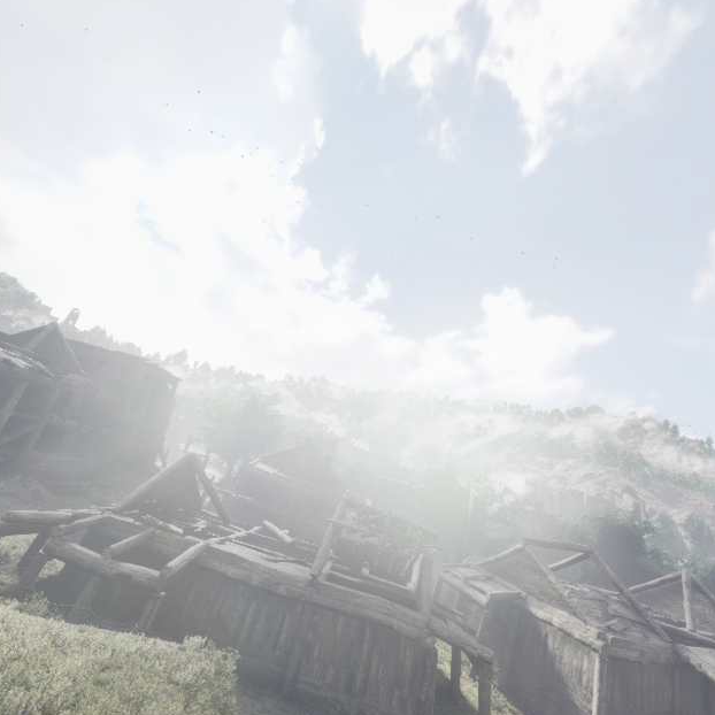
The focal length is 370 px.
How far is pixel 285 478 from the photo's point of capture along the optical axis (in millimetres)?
33666

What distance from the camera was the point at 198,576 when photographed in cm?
1432

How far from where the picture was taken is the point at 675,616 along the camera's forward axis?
24811 millimetres

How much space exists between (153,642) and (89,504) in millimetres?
19786

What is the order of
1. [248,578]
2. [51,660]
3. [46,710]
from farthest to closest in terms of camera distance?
[248,578]
[51,660]
[46,710]

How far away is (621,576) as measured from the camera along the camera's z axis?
3459cm

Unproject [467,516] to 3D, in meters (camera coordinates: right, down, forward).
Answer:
(9.73, 14.27, 32.37)

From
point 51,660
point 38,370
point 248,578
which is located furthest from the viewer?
point 38,370

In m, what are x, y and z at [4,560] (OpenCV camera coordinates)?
(-14.43, 8.35, 14.98)

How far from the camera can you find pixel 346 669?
513 inches

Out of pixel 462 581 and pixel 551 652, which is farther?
pixel 462 581

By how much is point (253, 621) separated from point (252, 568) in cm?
176

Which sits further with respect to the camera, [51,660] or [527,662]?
[527,662]

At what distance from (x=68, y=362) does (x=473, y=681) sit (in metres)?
33.7

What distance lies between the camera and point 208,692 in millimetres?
6669

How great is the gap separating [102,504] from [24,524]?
11.3 meters

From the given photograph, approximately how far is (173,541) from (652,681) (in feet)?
73.7

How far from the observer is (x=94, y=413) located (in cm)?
3008

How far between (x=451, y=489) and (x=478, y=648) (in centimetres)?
2345

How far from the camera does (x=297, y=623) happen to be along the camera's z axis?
13.6 meters

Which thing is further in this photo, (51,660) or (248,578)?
(248,578)

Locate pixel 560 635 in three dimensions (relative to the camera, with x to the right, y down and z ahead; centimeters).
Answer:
(991, 1365, 1774)

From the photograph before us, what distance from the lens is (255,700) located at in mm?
11925
